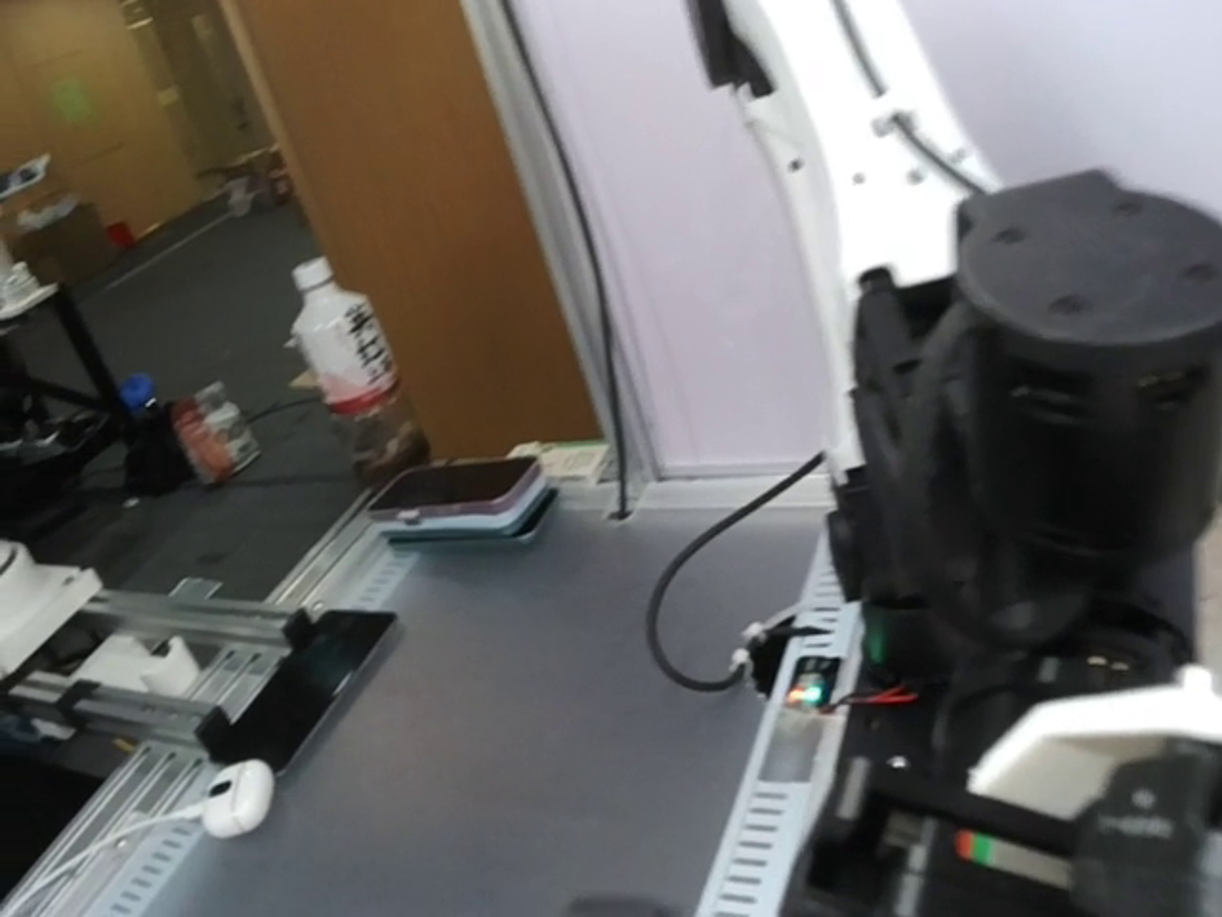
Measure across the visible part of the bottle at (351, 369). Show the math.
True size ≈ 7.3 cm
Edge pixels: (318, 385), (391, 351)
Size in pixels = √((391 - 318)² + (385 - 351)²) = 81 px
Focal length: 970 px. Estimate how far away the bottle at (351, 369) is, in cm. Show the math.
Depth = focal length · true size / size in pixels = 970 · 7.3 / 81 = 87.4 cm
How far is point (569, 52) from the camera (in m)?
0.641
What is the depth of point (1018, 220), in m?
0.187
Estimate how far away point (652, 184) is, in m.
0.676
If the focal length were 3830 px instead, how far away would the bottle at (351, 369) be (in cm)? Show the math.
Depth = focal length · true size / size in pixels = 3830 · 7.3 / 81 = 345.2 cm
